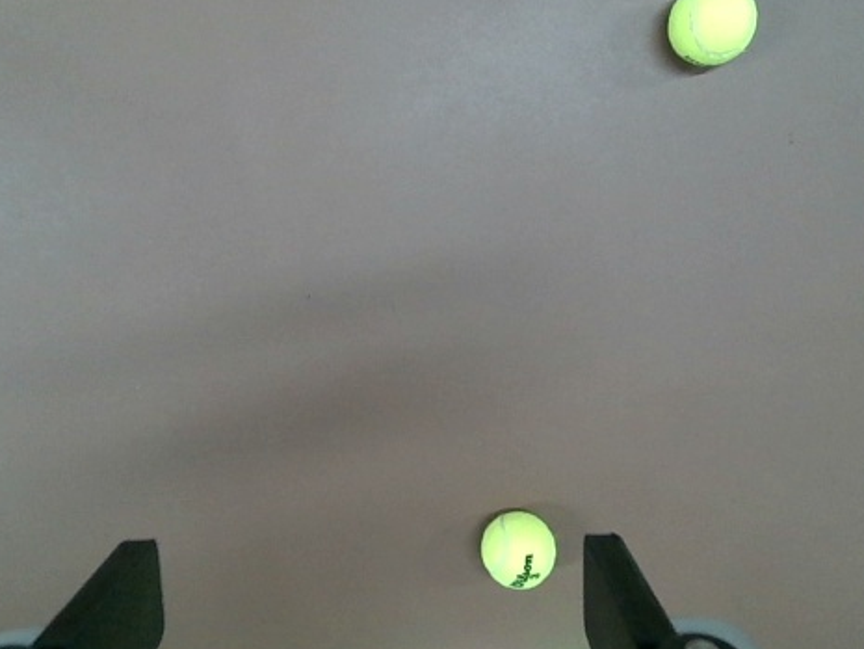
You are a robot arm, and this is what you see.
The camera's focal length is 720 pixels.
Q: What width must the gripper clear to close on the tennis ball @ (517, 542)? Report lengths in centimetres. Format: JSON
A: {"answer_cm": 6.6}
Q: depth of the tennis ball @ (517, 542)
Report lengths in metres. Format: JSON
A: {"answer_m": 0.647}
